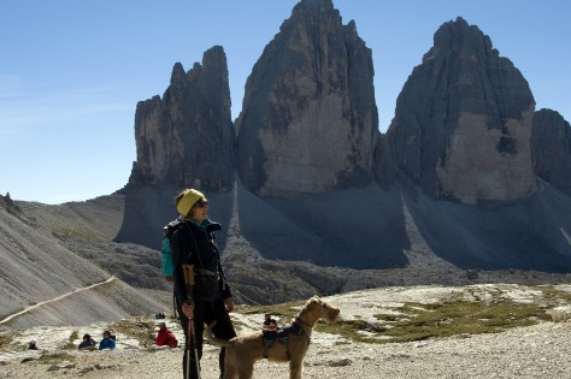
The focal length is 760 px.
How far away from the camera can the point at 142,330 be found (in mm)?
53983

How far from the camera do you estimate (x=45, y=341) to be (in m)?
47.2

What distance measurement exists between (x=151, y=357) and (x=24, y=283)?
173 ft

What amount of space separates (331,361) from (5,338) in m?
34.0

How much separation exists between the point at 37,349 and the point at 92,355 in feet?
31.8

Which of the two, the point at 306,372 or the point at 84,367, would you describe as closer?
the point at 306,372

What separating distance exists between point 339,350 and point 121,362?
7.34 m

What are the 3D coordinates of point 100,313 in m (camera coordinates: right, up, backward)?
(-18.84, -12.66, -77.86)

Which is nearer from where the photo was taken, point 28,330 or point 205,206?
point 205,206

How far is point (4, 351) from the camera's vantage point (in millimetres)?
37384

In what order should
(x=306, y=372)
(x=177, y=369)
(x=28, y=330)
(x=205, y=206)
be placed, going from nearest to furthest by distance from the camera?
(x=205, y=206) → (x=306, y=372) → (x=177, y=369) → (x=28, y=330)

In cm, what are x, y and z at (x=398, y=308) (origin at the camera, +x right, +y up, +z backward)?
(1128, -1195, -7573)

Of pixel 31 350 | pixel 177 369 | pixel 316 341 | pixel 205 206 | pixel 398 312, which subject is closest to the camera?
pixel 205 206

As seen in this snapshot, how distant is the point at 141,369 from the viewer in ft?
73.5

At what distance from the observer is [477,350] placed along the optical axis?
18.2m

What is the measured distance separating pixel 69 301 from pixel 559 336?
63.5 metres

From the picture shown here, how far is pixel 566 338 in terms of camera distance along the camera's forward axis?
19.0 meters

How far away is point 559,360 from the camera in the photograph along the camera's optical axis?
48.9 ft

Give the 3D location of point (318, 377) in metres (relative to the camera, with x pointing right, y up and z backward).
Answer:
(0.69, -3.91, -15.73)

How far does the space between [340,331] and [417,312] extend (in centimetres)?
2023

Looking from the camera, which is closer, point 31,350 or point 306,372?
point 306,372

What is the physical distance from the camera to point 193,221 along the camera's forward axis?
1383 centimetres

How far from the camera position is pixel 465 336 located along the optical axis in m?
27.8
